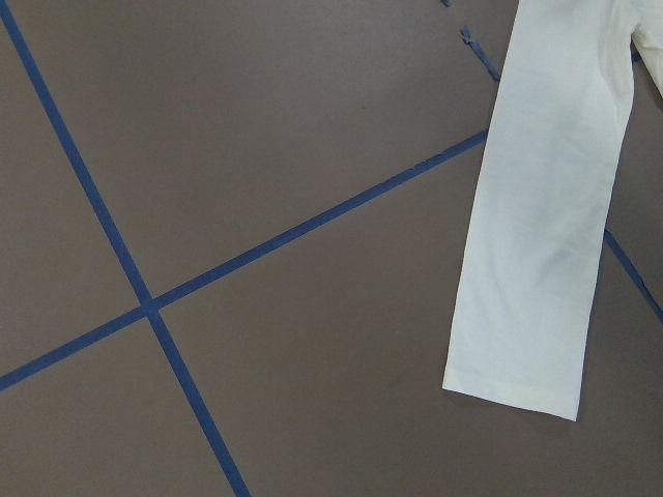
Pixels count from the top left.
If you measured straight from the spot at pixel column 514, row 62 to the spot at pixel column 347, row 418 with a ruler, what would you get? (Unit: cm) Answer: 39.5cm or so.
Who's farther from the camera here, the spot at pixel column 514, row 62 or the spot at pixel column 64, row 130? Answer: The farther one is the spot at pixel column 514, row 62.
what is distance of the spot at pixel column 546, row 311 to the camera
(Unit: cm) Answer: 43.6cm, roughly.
